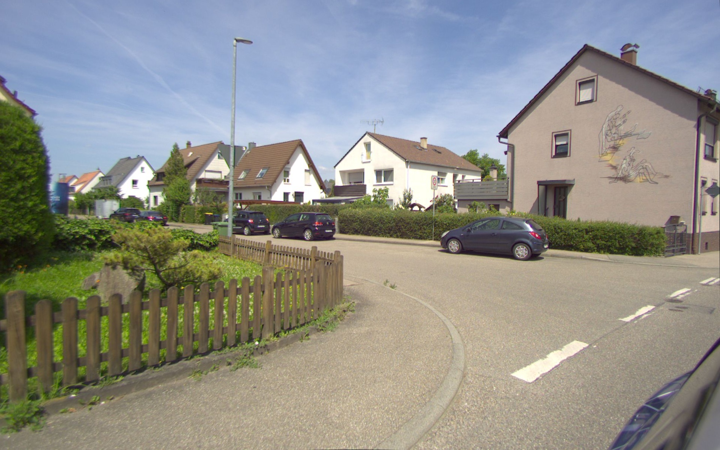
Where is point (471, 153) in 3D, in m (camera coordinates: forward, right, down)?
(63.77, 19.97, -11.11)

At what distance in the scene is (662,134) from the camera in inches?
635

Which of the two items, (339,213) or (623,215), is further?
(339,213)

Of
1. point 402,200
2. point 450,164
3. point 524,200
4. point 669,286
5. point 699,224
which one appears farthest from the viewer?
point 450,164

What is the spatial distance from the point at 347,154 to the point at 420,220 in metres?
19.3

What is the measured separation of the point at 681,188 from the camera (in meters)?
15.6

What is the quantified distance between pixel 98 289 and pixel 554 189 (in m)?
20.8

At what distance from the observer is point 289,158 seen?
41322 millimetres

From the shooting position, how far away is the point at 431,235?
61.4 ft

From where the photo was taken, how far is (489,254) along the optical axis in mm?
14110

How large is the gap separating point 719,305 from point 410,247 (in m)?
10.7

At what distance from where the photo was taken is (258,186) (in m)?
41.5

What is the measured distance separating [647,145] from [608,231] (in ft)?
17.7

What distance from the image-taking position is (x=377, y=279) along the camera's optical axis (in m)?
8.64

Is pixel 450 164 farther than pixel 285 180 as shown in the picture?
No

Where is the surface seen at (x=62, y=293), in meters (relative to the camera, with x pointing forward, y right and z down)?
(4.99, -3.92, 0.93)

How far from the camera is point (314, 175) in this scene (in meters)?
44.2

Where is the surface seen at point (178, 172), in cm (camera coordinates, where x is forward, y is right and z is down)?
(3936, -1868, -489)

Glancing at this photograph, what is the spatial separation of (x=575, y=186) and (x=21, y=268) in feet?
70.3

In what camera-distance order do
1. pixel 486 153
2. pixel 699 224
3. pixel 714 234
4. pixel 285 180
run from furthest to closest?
pixel 486 153 > pixel 285 180 > pixel 714 234 > pixel 699 224

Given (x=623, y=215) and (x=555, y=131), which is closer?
(x=623, y=215)

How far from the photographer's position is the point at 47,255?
7825mm

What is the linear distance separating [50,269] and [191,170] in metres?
41.8
